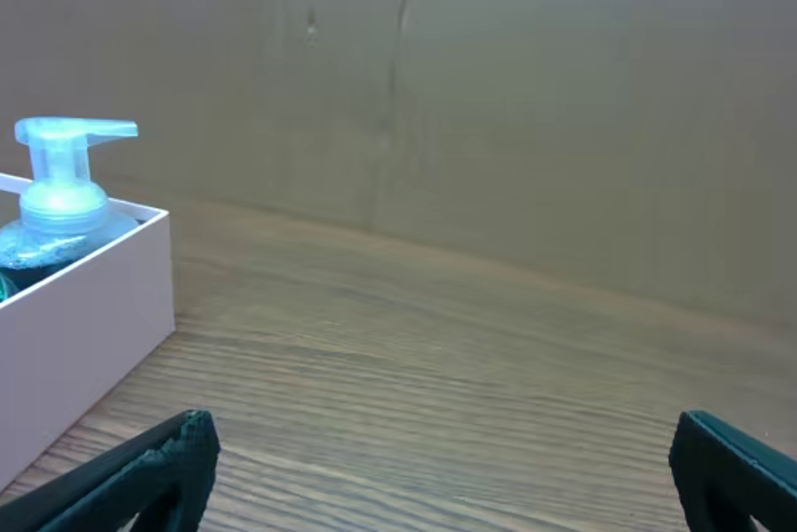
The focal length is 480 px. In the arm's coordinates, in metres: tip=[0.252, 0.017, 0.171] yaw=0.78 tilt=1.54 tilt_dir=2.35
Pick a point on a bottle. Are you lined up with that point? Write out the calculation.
Bottle: at (58, 200)
Spot straight below the gripper: below the picture
Gap right in the picture ≈ -0.211 m
Gap up in the picture ≈ 0.189 m
Picture right, in the arm's axes = (cos(yaw), sin(yaw)) = (cos(0.78), sin(0.78)) = (0.711, 0.703)
Picture up, in the arm's axes = (-sin(yaw), cos(yaw)) = (-0.703, 0.711)
Move = gap right × picture right + gap up × picture up = -0.211 × (0.711, 0.703) + 0.189 × (-0.703, 0.711) = (-0.283, -0.014) m
Target = tip + move = (0.252, 0.017) + (-0.283, -0.014) = (-0.031, 0.003) m
Distance to move = √((-0.283)² + (-0.014)²) = 0.283 m
Lined up (within 0.02 m)? 0.283 ≥ 0.02, so no
